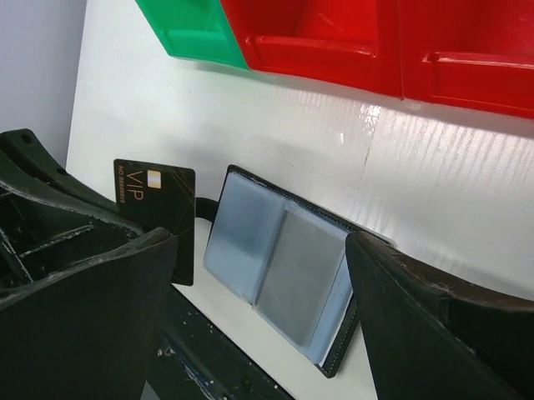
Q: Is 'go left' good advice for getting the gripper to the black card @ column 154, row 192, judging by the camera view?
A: yes
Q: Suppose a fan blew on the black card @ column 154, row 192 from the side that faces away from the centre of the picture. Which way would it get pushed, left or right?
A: right
